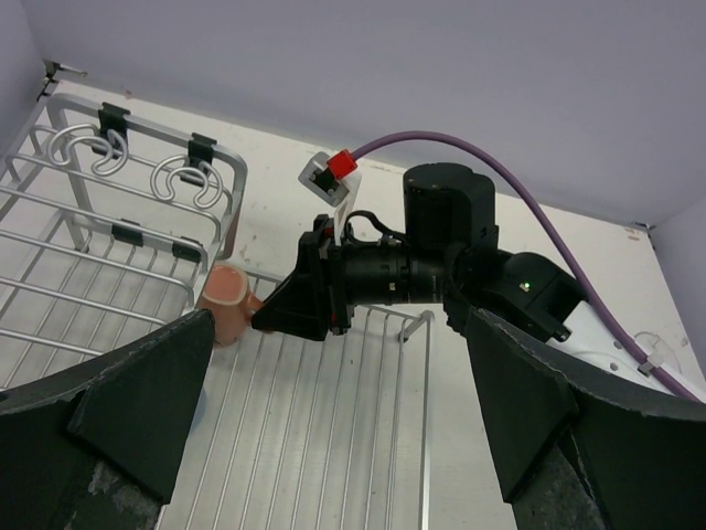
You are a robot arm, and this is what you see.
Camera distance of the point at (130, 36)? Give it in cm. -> 59.6 cm
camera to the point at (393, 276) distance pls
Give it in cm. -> 36.4 cm
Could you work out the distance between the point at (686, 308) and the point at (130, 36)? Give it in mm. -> 1082 mm
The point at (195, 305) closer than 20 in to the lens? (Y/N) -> Y
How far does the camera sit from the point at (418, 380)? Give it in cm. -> 56.8 cm
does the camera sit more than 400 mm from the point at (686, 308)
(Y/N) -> Y
